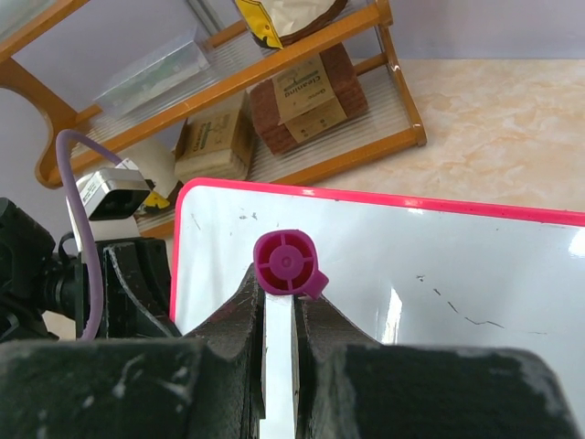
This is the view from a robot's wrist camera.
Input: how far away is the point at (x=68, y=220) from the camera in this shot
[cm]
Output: I'd estimate 64 centimetres.
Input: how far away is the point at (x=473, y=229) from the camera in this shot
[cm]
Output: I'd estimate 16 centimetres.
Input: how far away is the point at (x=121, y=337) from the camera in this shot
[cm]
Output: I'd estimate 29 centimetres.
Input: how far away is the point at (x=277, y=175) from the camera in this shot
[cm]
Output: I'd estimate 50 centimetres.
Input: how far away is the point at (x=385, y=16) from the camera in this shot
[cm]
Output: I'd estimate 34 centimetres.
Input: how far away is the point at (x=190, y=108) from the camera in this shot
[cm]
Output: I'd estimate 41 centimetres.
